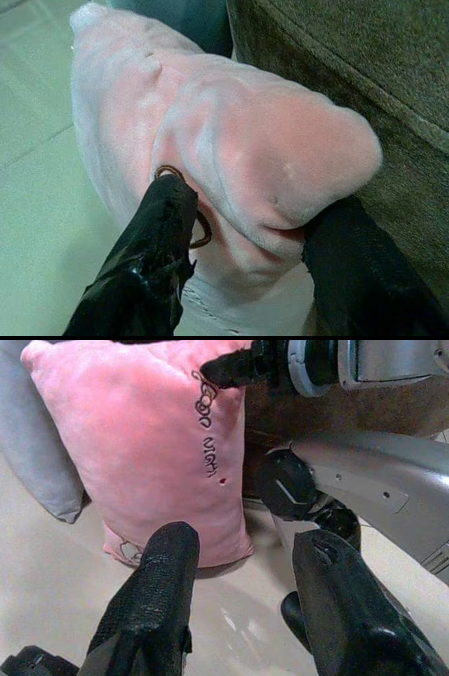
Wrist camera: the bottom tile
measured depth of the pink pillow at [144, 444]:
15.2 in
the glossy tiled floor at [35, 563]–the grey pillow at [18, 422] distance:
9.8 in
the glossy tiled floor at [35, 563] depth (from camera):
22.5 in
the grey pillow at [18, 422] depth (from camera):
19.0 in
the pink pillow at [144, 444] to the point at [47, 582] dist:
13.6 in
